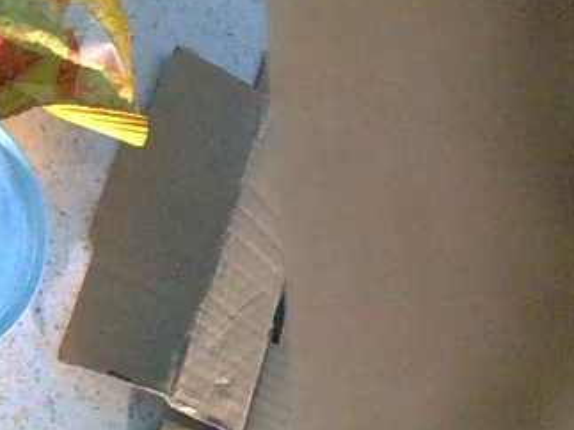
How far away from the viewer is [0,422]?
9.62 inches

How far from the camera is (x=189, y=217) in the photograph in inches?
12.33

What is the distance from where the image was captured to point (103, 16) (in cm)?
25.8

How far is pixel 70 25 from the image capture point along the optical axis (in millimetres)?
251

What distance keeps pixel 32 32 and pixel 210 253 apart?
11.5 cm

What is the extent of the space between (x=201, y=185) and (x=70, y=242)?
6.8cm

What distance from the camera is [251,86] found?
0.344 meters

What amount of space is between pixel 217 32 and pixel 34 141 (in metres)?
0.124

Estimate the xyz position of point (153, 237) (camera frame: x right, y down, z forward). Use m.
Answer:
(-0.056, 0.010, 0.300)

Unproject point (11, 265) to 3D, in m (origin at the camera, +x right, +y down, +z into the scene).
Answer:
(-0.076, 0.014, 0.195)

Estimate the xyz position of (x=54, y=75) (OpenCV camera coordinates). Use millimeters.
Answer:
(-80, -48, 251)

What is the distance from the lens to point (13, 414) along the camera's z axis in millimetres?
248

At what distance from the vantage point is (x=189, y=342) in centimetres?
29.0

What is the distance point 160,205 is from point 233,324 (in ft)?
0.205

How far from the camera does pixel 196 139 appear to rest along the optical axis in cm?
32.6

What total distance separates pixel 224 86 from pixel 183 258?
88mm

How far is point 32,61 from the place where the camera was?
245 mm
